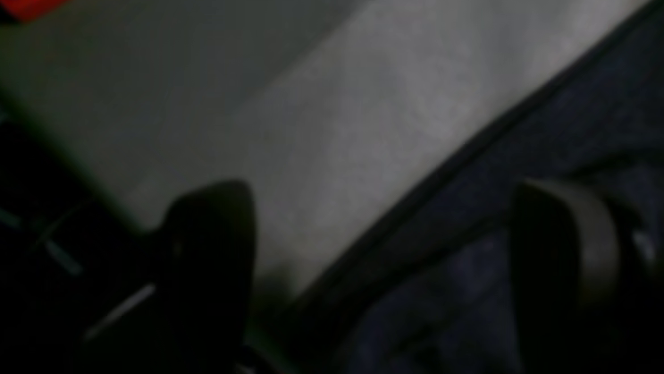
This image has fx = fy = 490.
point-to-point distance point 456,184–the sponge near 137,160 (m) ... sponge not found
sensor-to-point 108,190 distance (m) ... 0.16
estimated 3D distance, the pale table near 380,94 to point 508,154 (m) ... 0.05
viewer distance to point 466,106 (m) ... 0.18
